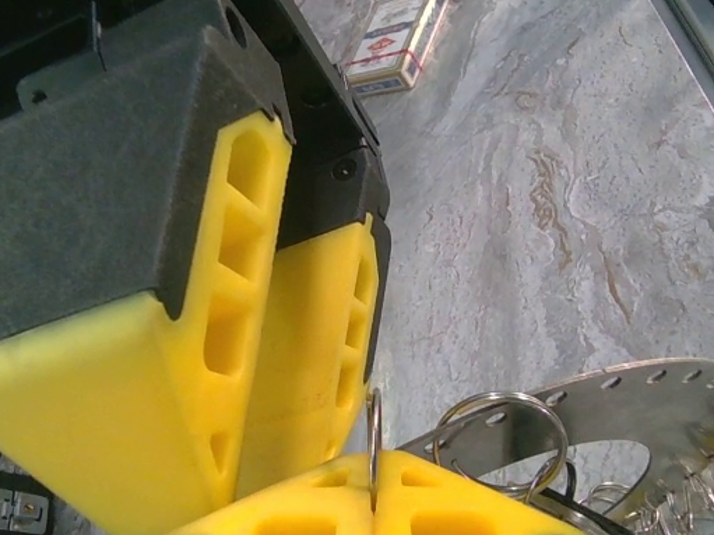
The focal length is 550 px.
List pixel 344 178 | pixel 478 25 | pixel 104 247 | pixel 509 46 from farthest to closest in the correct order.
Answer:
pixel 478 25 > pixel 509 46 > pixel 344 178 > pixel 104 247

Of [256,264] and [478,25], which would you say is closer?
[256,264]

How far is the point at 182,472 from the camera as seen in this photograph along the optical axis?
68mm

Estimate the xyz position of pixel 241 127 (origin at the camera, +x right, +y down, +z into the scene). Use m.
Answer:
(-0.015, -0.018, 0.072)

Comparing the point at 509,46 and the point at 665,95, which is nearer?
the point at 665,95

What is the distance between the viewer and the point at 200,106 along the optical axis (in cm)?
6.5

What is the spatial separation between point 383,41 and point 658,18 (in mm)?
185

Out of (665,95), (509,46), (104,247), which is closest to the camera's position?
(104,247)

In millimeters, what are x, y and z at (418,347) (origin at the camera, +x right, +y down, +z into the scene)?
(32, 41, 282)

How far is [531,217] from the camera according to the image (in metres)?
0.282

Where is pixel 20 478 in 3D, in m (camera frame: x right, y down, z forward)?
(-0.232, 0.145, 0.373)

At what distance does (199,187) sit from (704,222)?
23.5 cm

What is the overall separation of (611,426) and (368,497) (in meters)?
0.097

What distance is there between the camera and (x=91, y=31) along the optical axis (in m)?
0.083

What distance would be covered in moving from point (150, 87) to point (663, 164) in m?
0.253

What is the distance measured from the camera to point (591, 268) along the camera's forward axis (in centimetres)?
24.9

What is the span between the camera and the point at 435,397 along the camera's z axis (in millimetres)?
262

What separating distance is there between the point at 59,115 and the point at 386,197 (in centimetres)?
7.8

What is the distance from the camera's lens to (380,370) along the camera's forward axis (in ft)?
0.945

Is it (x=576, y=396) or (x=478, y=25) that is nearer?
(x=576, y=396)

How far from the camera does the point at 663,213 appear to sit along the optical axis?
0.796 feet

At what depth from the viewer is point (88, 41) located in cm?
8.4

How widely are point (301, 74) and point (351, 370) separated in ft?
0.203
